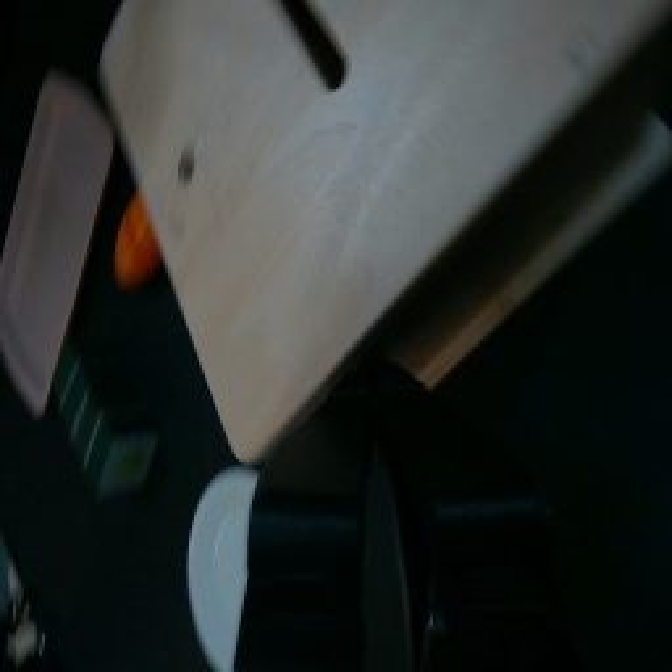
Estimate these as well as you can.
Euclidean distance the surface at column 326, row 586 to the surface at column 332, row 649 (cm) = 0.8
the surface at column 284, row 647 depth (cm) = 6.4
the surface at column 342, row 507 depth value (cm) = 7.3
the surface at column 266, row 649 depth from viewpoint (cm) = 6.4
